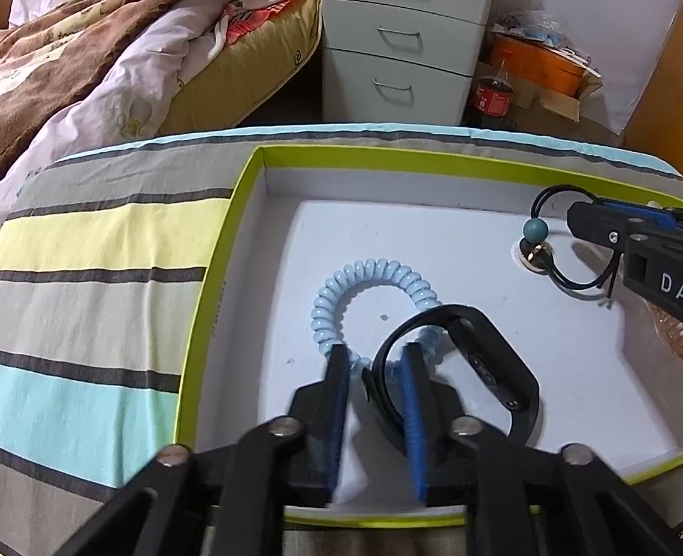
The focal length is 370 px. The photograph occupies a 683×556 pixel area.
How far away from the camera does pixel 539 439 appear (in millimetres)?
123

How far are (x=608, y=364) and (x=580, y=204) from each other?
7.8 cm

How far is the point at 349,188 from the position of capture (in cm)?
18.3

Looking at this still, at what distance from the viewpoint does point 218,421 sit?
0.121 metres

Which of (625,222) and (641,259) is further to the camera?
(625,222)

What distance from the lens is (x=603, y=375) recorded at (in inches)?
5.37

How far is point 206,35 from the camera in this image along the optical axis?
55.7 centimetres

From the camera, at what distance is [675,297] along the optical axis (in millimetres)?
70

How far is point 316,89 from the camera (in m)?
1.049

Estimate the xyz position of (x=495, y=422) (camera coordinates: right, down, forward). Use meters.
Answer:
(0.059, 0.057, 0.127)

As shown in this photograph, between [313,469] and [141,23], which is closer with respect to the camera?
[313,469]

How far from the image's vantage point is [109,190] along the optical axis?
0.644 ft

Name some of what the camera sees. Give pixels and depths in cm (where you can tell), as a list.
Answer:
- light-blue spiral hair tie [367,276]
- black wristband [492,357]: 12.4 cm
- teal bead [534,228]: 16.2 cm
- white three-drawer cabinet [409,26]: 68.7 cm
- pinkish translucent bangle [678,336]
- striped cloth [78,297]: 15.5 cm

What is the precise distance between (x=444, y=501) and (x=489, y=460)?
1.3 centimetres

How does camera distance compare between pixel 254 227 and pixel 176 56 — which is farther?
pixel 176 56

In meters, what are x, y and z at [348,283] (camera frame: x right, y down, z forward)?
(0.003, 0.002, 0.157)

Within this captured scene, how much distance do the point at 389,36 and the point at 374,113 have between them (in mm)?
233

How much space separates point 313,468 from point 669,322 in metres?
0.190
